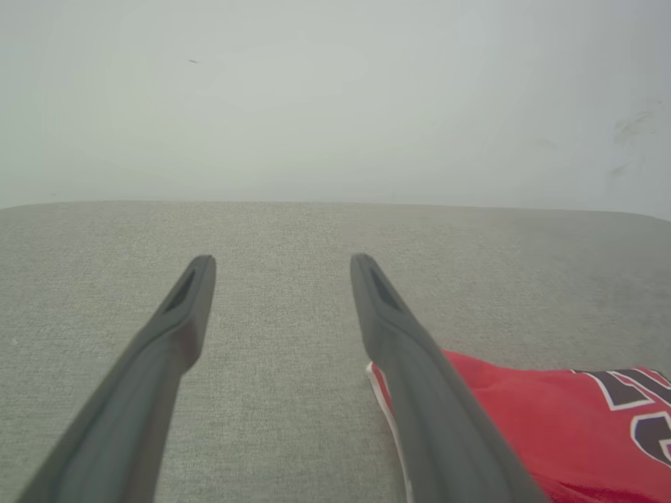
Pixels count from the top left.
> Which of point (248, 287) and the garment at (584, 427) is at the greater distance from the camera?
Point (248, 287).
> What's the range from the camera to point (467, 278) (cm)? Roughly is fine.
35 cm.
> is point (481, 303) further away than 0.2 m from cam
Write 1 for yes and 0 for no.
1
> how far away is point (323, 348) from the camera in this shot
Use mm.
257 mm.
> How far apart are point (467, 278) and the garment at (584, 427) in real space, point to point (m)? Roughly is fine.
0.16 m.
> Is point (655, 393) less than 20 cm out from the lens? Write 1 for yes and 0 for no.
0
